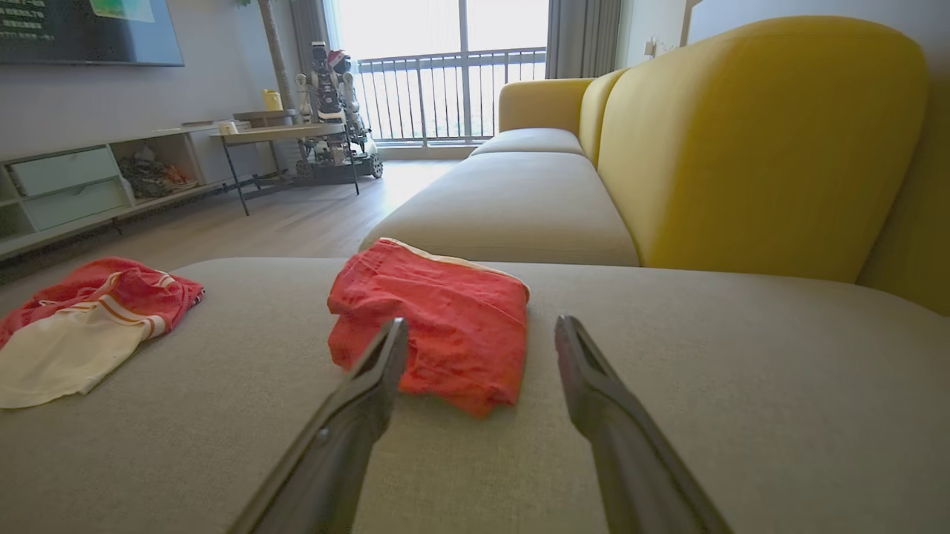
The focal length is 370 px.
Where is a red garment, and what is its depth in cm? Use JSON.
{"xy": [460, 301], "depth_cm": 29.3}
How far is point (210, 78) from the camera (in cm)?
269.0
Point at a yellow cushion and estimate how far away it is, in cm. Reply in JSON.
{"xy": [763, 121], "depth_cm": 50.0}
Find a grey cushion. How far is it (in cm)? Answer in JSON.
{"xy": [519, 205], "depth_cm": 84.0}
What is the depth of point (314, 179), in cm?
299.3
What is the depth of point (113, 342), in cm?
34.9
